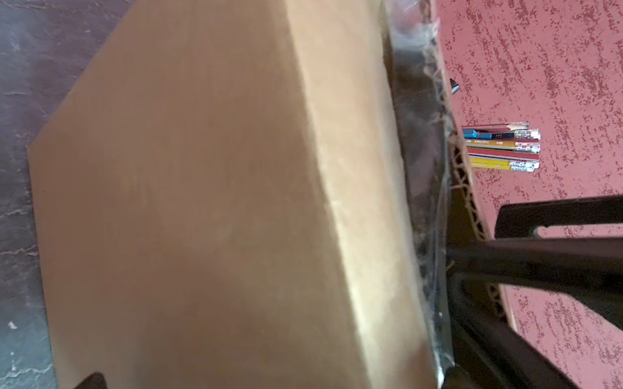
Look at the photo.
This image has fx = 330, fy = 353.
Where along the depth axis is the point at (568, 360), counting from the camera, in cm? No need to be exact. Close to 59 cm.
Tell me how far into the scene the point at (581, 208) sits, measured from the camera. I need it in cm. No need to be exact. About 14 cm from the camera.
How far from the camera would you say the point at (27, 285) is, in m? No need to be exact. The camera is 0.14 m from the point at (27, 285).
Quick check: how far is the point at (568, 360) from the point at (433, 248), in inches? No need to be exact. Looks like 26 in.
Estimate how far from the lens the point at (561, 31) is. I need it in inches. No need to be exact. Looks like 22 in.
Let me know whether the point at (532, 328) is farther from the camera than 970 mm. No.
